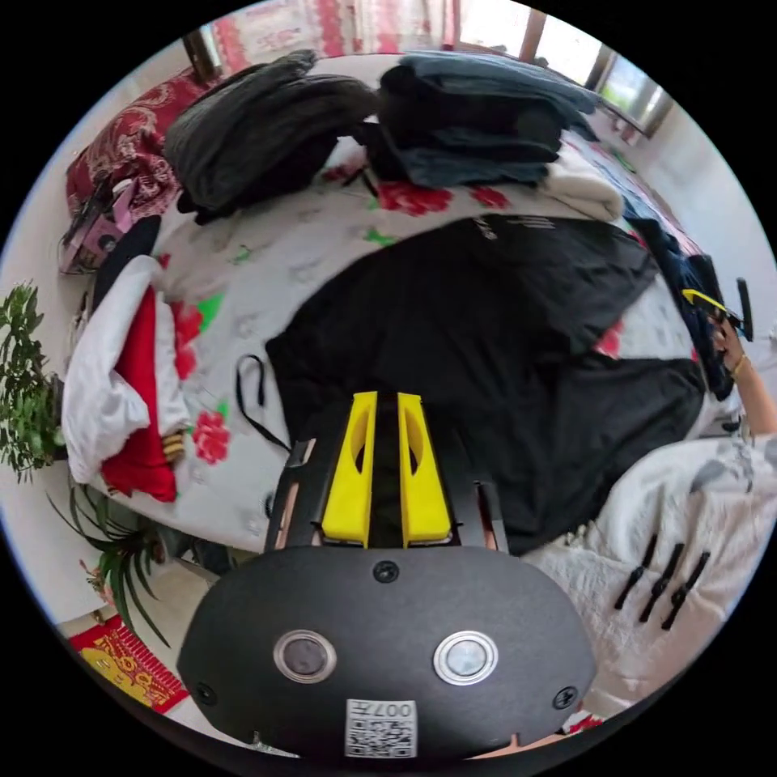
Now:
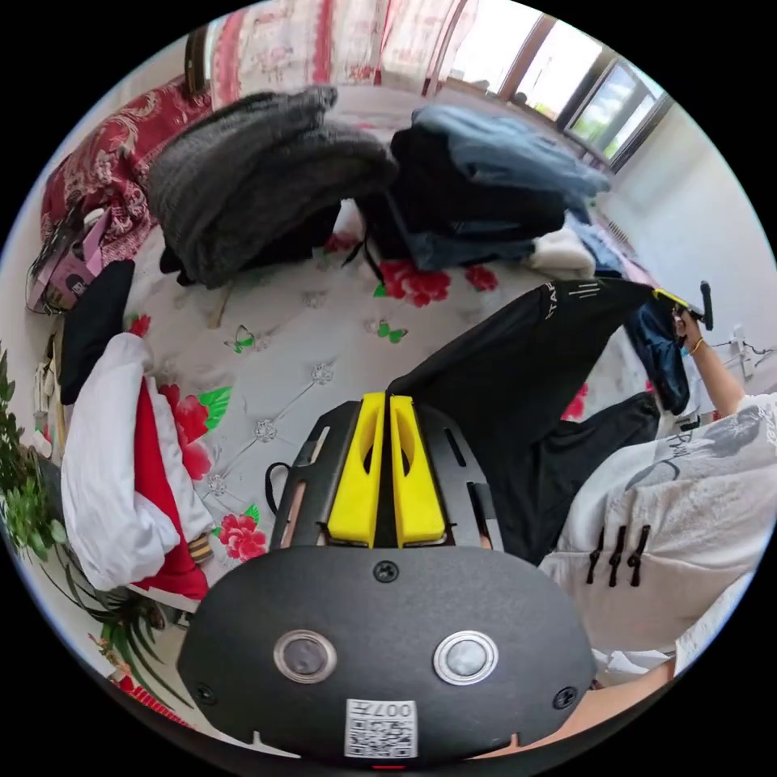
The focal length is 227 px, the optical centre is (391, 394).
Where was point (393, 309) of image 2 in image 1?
[385, 218]
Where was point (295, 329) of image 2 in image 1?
[287, 241]
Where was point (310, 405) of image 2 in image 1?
[291, 301]
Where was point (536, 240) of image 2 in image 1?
[549, 165]
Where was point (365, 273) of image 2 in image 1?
[361, 192]
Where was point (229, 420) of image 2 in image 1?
[218, 322]
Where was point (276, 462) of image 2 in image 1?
[248, 354]
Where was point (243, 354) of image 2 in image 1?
[239, 266]
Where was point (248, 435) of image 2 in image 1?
[231, 334]
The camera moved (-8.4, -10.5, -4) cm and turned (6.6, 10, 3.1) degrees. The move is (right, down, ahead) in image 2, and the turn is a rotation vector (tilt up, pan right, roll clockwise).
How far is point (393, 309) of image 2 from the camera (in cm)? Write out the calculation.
Match in image 1: (385, 218)
Lens distortion: too large to triangulate
Depth ≈ 37.3 cm
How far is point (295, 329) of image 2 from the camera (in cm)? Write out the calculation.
Match in image 1: (287, 241)
Lens distortion: too large to triangulate
Depth ≈ 33.5 cm
